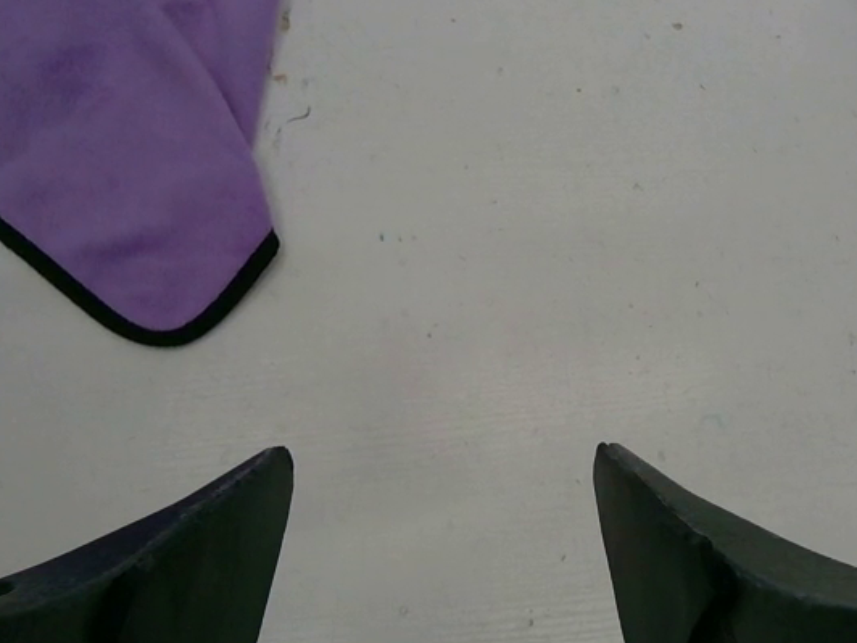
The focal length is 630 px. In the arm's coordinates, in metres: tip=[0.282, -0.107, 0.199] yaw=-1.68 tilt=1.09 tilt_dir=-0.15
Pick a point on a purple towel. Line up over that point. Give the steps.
Purple towel: pixel (108, 74)
Spot straight below the gripper: (428, 483)
Offset right in the image ≈ -0.188 m
Offset up in the image ≈ 0.225 m
Image right, in the arm's axes = (cos(yaw), sin(yaw)) = (cos(-1.68), sin(-1.68)) = (-0.109, -0.994)
Image up, in the arm's axes = (-sin(yaw), cos(yaw)) = (0.994, -0.109)
Move = offset right × image right + offset up × image up = -0.188 × (-0.109, -0.994) + 0.225 × (0.994, -0.109) = (0.244, 0.162) m
New position = tip + move = (0.282, -0.107) + (0.244, 0.162) = (0.526, 0.055) m
Distance to move = √(0.244² + 0.162²) = 0.293 m
Already lined up (within 0.02 m)? 0.293 ≥ 0.02, so no
